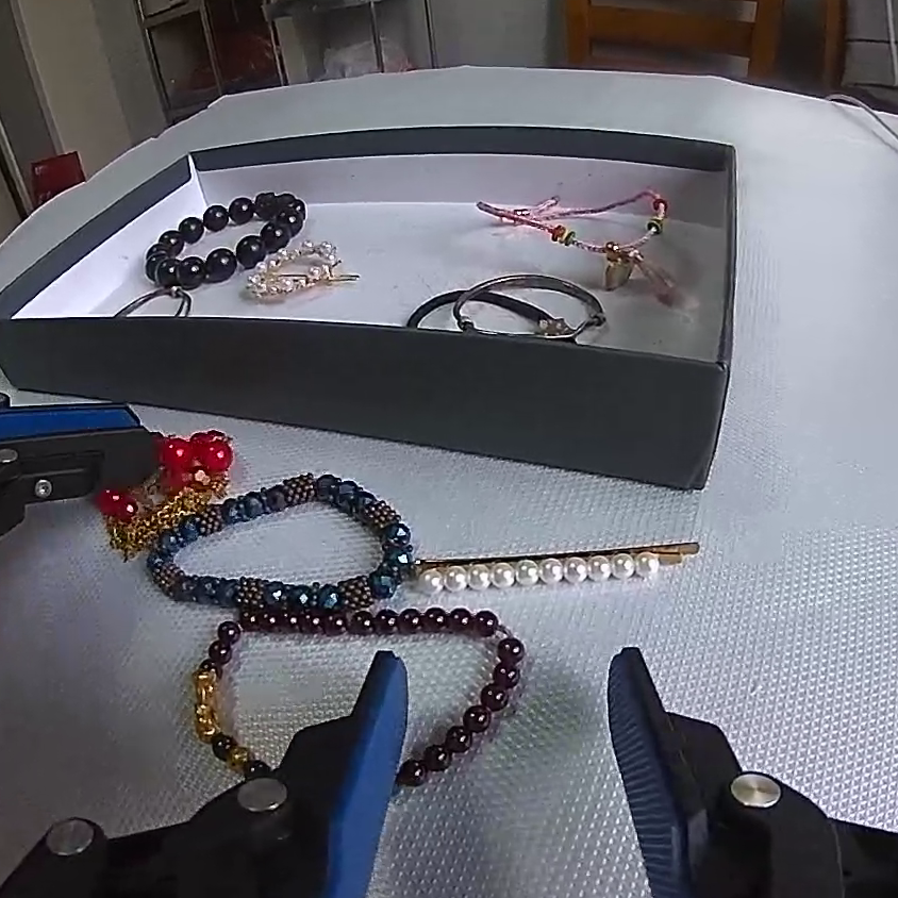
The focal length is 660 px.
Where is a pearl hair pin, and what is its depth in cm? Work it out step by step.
Pixel: (643, 560)
Edge pixels: (416, 578), (683, 559)
Size in the image = √((683 - 416)² + (578 - 559)²) = 268 px
True size ≈ 6.4 cm
Depth = focal length · true size / size in the image = 660 · 6.4 / 268 = 15.8 cm
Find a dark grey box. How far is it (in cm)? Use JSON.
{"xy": [613, 411], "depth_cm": 15.5}
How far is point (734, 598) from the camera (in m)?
0.15
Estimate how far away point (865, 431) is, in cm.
17.9
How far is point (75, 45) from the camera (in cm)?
150.6
